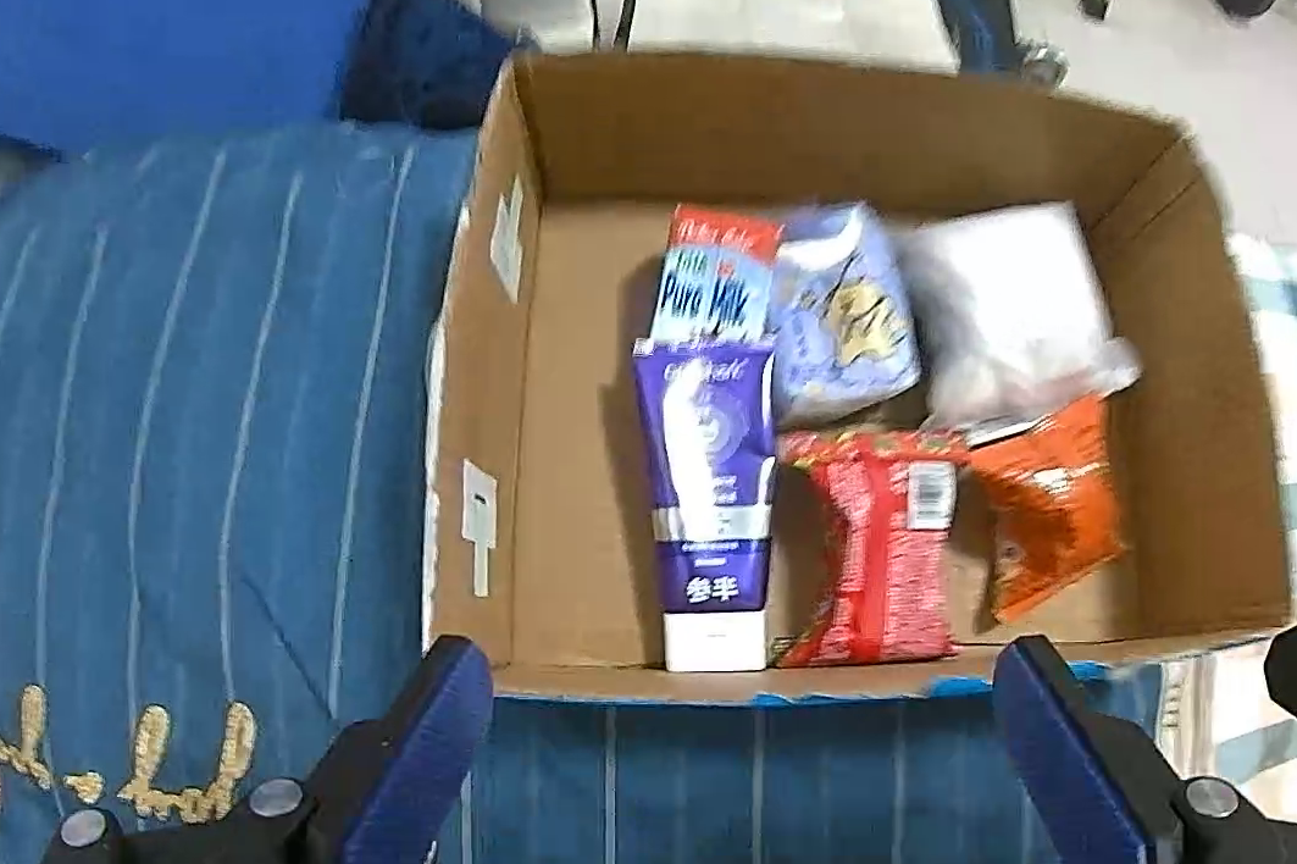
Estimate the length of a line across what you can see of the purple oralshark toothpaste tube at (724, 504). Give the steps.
Physical size ≈ 5.1 cm
Edges: (652, 506), (771, 504)
Apparent size = √((771 - 652)² + (506 - 504)²) = 119 px
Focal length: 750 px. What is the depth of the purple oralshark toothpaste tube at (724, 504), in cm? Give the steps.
Distance from the camera = focal length × physical size / apparent size = 750 × 5.1 / 119 = 32.1 cm
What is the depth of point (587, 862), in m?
0.30
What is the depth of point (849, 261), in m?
0.35
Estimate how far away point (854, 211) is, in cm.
36.2
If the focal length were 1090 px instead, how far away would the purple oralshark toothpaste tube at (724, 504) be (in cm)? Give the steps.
Distance from the camera = focal length × physical size / apparent size = 1090 × 5.1 / 119 = 46.7 cm
